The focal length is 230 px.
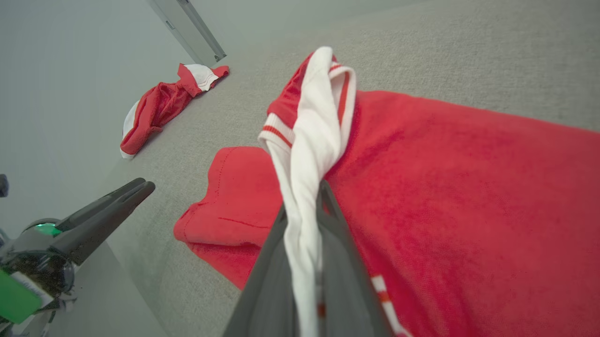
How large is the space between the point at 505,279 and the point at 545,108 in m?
0.110

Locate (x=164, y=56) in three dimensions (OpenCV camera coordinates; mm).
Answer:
(-593, -492, 1002)

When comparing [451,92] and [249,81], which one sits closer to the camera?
[451,92]

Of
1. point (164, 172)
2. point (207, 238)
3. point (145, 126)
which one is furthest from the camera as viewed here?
point (145, 126)

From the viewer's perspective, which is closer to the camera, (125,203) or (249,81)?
(125,203)

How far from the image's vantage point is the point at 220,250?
0.514ft

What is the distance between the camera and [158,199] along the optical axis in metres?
0.263

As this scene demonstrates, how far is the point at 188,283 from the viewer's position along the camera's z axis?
170mm

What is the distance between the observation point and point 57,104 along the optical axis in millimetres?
751

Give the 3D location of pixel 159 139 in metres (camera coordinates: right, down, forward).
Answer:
(-0.232, -0.047, 0.381)

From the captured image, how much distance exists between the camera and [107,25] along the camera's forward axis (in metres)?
0.830

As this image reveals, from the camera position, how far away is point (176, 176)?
272 millimetres

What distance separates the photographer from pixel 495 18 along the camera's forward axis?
7.97 inches

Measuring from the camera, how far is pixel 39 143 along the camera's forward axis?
0.729 meters

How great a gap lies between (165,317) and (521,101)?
11.12 inches

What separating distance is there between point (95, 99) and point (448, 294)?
3.780 feet

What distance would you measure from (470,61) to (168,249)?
303mm

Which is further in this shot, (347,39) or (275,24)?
(275,24)

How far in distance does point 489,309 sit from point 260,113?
25.3 cm

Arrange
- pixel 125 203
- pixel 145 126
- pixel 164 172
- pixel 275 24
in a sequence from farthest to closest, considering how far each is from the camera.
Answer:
pixel 275 24 → pixel 145 126 → pixel 164 172 → pixel 125 203

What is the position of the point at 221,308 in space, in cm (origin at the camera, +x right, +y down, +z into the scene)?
(-5.0, 9.1, 14.6)

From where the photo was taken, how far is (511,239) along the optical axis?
0.093 m

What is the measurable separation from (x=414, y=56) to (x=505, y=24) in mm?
78
